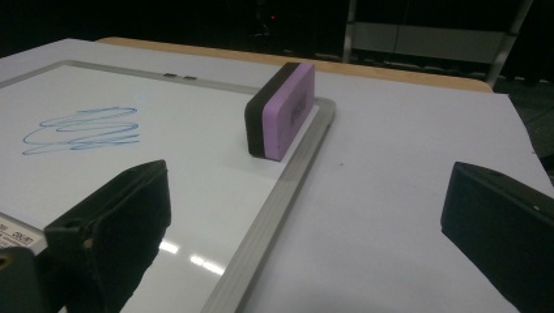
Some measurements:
Question: Is the surface at <373, 241> more distant from the camera than 11 cm?
[1] No
[2] Yes
Answer: [2] Yes

Question: What's the as-the-crow-flies distance from the surface at <467, 191> to the surface at <22, 123>?
[1] 40.6 cm
[2] 18.8 cm
[3] 4.0 cm
[4] 8.7 cm
Answer: [1] 40.6 cm

Question: which of the surface at <111, 47> and the surface at <467, 191> does the camera see from farther away
[1] the surface at <467, 191>
[2] the surface at <111, 47>
Answer: [2] the surface at <111, 47>

